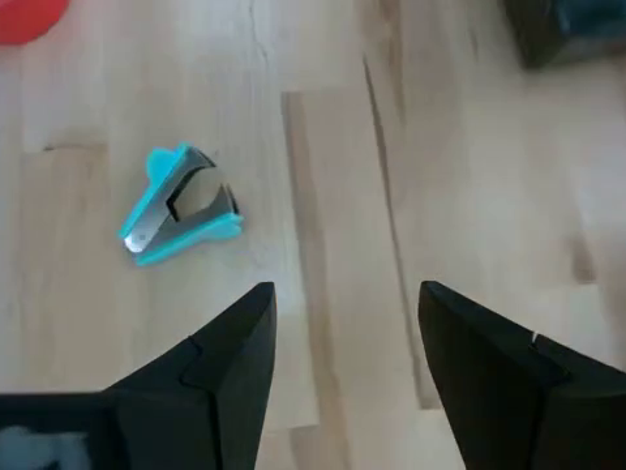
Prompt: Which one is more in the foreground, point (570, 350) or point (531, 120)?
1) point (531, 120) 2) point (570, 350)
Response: 2) point (570, 350)

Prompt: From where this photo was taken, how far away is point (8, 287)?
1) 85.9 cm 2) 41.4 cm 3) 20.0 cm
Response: 3) 20.0 cm

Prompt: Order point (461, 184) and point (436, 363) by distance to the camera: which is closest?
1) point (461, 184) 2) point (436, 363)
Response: 2) point (436, 363)

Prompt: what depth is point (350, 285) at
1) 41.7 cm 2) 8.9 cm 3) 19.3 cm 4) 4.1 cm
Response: 3) 19.3 cm

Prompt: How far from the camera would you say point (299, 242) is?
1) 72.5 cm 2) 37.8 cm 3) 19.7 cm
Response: 3) 19.7 cm

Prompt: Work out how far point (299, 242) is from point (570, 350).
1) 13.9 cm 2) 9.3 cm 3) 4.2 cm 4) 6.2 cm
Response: 1) 13.9 cm

